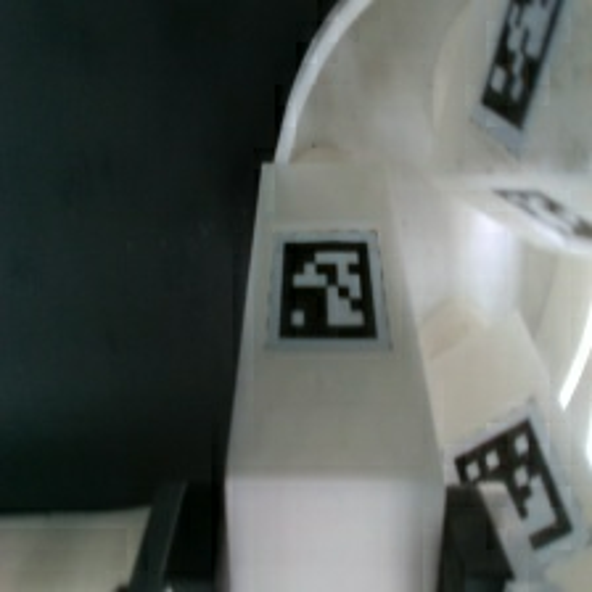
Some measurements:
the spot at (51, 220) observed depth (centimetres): 15.4
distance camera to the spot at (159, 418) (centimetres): 17.1
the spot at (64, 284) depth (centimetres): 15.9
